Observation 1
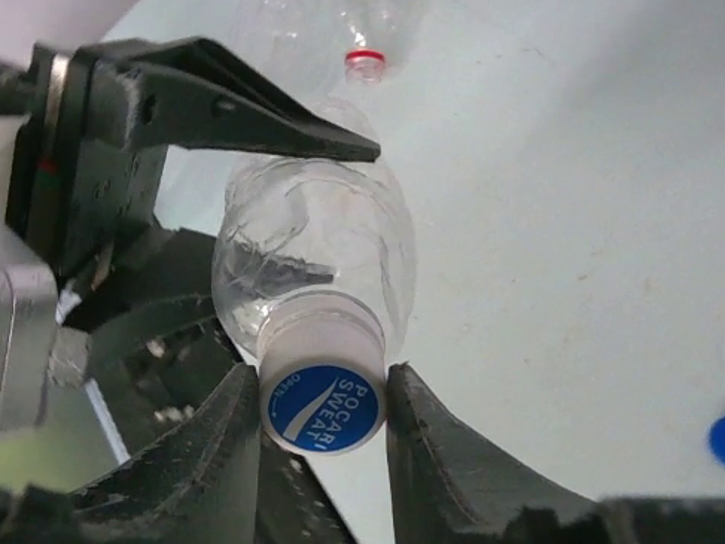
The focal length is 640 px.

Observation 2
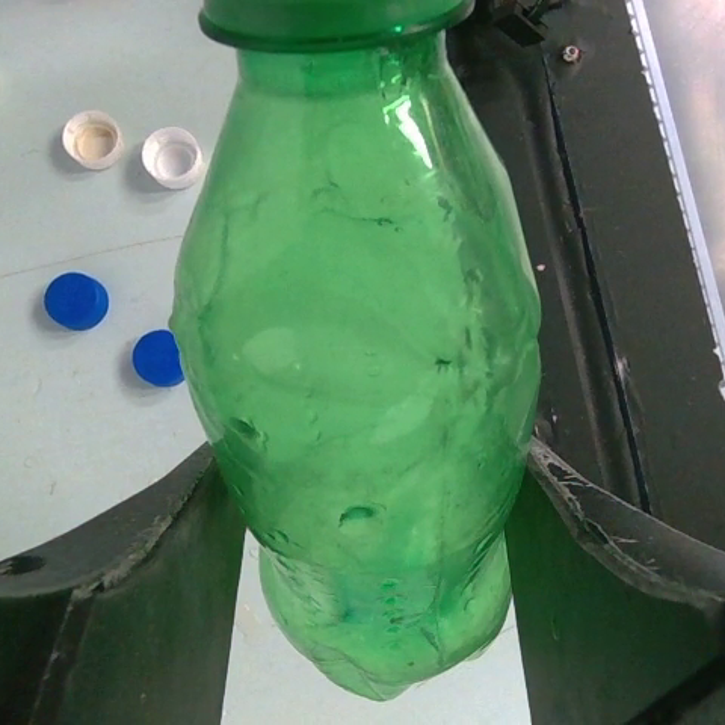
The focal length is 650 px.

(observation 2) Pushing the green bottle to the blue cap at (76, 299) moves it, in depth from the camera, farther
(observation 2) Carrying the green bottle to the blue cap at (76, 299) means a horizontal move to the left in the frame.
